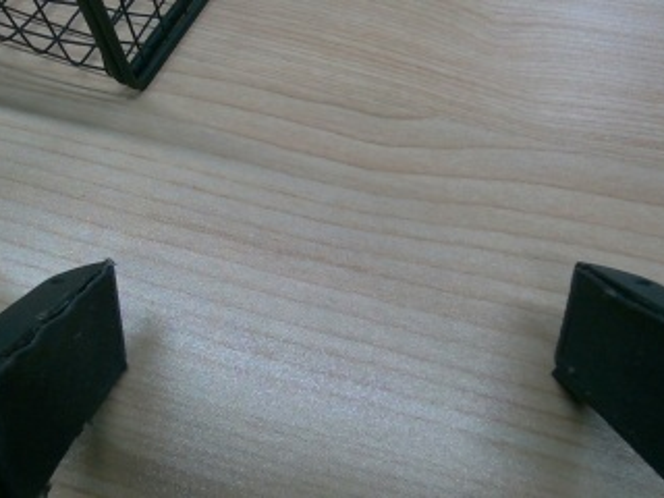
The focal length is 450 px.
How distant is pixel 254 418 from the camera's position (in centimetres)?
8.9

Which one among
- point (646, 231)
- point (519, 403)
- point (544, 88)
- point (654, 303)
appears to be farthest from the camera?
point (544, 88)

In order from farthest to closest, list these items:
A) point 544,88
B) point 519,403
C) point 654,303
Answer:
1. point 544,88
2. point 519,403
3. point 654,303

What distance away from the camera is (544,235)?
11.2 centimetres

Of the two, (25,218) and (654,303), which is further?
(25,218)

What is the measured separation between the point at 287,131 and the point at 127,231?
0.049 metres

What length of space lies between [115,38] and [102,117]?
0.022 m

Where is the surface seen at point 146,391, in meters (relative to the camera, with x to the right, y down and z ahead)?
(-0.038, 0.029, 0.090)

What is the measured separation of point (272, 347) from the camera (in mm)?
96

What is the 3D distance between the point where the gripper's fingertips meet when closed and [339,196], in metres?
0.020

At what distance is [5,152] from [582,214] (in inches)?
5.93

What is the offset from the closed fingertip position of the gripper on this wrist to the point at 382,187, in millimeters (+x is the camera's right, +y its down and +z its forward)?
(12, -22, 3)

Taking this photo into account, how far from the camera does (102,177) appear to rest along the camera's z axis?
0.113 meters

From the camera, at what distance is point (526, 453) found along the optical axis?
90mm

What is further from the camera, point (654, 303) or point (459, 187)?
point (459, 187)

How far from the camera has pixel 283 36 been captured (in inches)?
5.51

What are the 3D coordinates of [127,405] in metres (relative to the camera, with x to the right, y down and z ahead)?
(-0.042, 0.032, 0.089)

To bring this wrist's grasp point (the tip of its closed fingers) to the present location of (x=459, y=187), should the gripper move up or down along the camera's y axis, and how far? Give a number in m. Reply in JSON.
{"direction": "up", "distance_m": 0.022}

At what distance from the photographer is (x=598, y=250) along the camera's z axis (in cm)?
11.1

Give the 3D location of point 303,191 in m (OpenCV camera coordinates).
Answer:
(-0.007, -0.014, 0.114)

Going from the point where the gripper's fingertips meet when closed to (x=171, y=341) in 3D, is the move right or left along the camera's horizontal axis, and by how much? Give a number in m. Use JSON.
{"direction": "left", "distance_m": 0.036}

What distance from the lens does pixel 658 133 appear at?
5.07 inches

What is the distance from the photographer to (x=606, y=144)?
0.126 metres

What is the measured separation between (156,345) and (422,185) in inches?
2.92

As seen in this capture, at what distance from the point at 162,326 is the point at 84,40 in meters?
0.099

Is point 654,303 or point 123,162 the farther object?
point 123,162

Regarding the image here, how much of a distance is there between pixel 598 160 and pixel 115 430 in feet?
0.436
